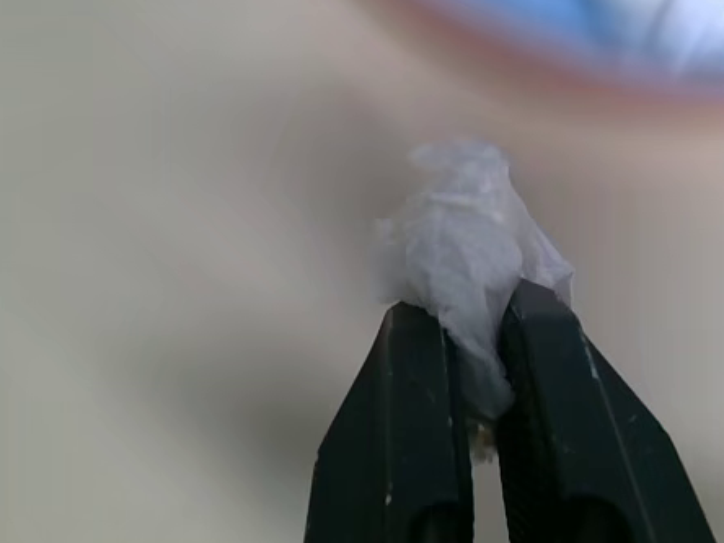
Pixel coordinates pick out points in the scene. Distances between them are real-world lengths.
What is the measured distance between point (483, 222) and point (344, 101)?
0.083 metres

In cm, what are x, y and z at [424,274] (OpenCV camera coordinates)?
(0.8, 0.0, 7.9)

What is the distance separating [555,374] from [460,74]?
110mm

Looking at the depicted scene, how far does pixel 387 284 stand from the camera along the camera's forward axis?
8.8 cm

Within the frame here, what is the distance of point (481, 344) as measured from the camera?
0.074 metres

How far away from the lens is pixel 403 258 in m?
0.083

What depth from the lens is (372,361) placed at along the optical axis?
0.237 feet

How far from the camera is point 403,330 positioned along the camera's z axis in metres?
0.073

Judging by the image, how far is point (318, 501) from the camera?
0.062 meters

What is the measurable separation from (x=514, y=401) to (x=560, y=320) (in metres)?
0.011

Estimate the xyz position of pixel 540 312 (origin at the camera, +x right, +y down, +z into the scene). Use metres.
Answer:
(0.021, 0.005, 0.074)

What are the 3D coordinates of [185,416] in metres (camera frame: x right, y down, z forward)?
(-0.032, 0.027, 0.121)

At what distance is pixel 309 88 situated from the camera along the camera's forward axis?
6.21 inches

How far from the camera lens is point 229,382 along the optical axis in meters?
0.124

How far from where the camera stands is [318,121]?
154 mm
